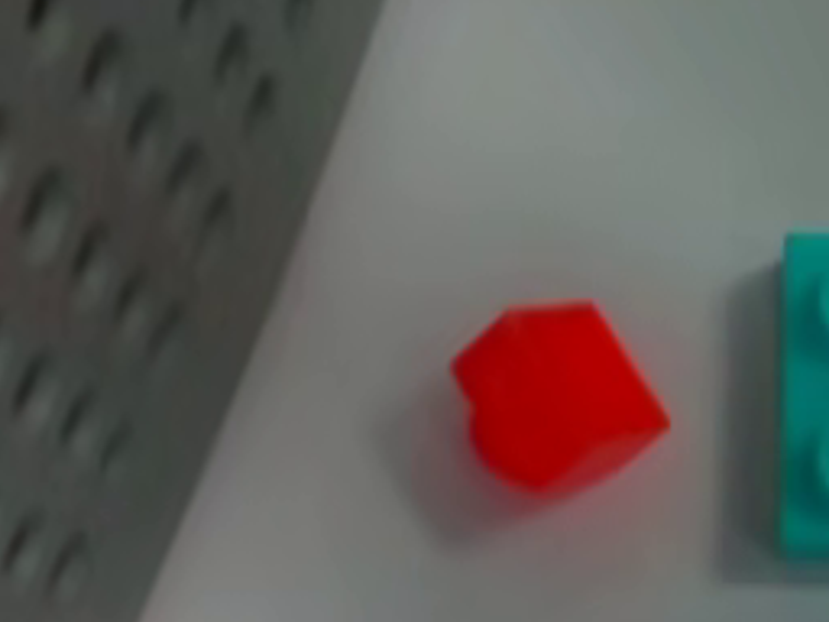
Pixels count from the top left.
Moving sideways, through which edge could the red block near (561, 400) leave the frame only after the longer trip: left or right?
Left

Would the red block near (561, 400) survive a crop that discards the right half of the image?
No

